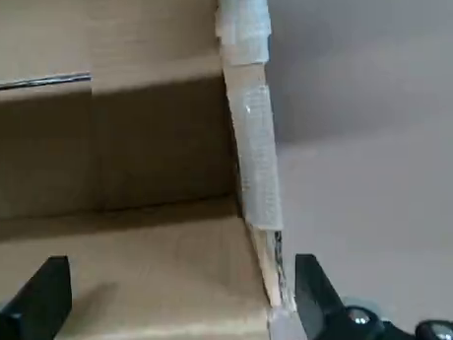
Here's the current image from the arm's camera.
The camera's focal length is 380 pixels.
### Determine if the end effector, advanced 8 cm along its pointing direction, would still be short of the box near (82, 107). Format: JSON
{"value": true}

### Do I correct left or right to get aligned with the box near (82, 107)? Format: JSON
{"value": "left"}

